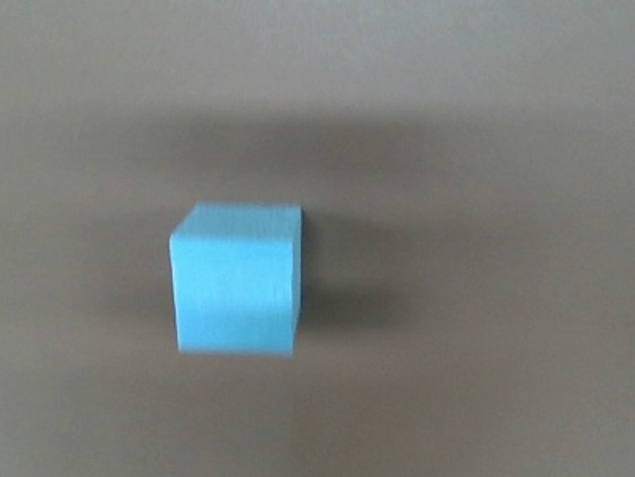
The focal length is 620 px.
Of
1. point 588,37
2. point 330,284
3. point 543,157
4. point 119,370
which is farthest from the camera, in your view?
point 119,370

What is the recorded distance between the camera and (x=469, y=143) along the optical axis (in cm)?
32.8

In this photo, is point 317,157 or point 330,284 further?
point 330,284

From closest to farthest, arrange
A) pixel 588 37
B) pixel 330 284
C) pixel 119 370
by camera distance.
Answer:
pixel 588 37
pixel 330 284
pixel 119 370

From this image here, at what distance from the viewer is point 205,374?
38.2cm

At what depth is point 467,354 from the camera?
0.368 metres

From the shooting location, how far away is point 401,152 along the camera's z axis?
0.331 m

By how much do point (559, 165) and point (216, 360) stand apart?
22.7 cm

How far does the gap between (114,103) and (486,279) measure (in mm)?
228

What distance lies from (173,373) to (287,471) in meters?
0.102

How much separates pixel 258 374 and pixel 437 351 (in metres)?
0.111

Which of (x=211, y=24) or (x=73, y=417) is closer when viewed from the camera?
(x=211, y=24)

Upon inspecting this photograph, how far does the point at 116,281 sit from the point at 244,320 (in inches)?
4.42

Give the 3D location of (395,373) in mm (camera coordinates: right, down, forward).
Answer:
(47, 83, 375)

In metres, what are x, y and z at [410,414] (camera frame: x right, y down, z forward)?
(0.059, 0.111, 0.384)

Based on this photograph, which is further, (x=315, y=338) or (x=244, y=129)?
(x=315, y=338)

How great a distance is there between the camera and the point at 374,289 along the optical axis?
35.8 centimetres

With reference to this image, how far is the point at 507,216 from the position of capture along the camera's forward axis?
1.115 feet

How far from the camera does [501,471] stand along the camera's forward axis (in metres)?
0.394

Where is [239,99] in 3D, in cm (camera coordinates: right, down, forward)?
(-4.1, -7.3, 32.6)

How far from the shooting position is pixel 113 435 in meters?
0.401

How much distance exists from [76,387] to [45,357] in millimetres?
28

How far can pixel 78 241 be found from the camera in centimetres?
35.6
